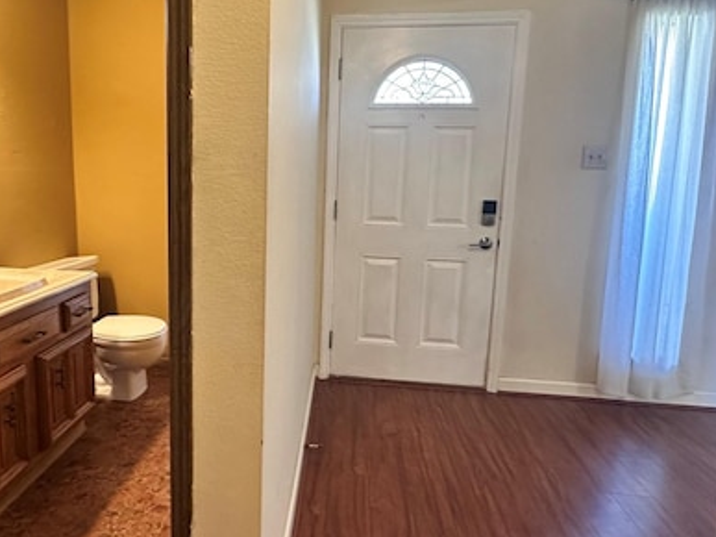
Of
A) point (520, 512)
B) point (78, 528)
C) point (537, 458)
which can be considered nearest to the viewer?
point (78, 528)

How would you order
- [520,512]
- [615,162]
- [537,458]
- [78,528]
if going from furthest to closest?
[615,162], [537,458], [520,512], [78,528]

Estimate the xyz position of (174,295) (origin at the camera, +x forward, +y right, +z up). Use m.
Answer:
(0.97, -0.38, -0.05)

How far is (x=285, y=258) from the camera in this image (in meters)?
1.35

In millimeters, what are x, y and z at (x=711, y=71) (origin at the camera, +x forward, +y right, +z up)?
(2774, 1743, 1012)

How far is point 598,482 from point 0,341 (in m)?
2.40

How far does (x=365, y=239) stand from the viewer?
297 cm

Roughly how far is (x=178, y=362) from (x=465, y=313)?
2.28 metres

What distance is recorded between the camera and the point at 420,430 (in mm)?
2583

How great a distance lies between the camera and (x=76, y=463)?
6.52 feet

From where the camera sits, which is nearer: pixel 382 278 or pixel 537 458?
pixel 537 458

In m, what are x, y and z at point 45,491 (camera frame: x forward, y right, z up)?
(1.79, -1.23, -0.87)

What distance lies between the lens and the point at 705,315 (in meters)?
3.09

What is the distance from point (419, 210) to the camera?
2.95m

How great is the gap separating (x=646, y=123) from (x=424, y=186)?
3.75 feet

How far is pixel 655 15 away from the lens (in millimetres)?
2725

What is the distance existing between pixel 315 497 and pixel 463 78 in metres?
2.26

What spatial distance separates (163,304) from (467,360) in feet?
6.22

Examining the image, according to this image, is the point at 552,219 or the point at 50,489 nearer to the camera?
the point at 50,489

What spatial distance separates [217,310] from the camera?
0.98m

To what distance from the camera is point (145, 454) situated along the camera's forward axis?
211cm

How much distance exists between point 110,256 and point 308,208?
1.61m

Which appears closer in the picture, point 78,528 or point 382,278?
point 78,528
